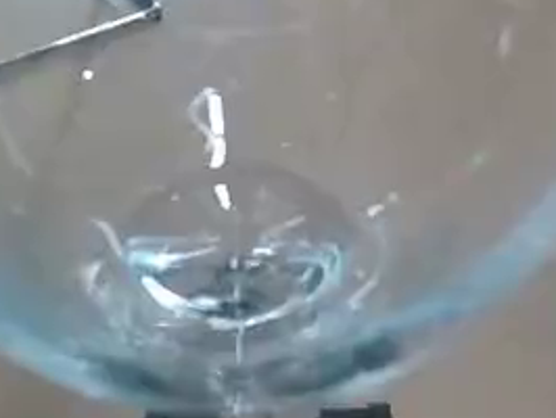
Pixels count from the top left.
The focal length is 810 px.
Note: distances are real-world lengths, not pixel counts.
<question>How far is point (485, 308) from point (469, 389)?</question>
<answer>3.0 cm</answer>
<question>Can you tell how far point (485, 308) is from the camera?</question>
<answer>22.8 cm</answer>
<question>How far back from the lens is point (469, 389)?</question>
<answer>20.6 cm</answer>
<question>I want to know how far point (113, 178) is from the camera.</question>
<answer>25.7 cm</answer>
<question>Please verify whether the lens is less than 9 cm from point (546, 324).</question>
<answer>nope</answer>
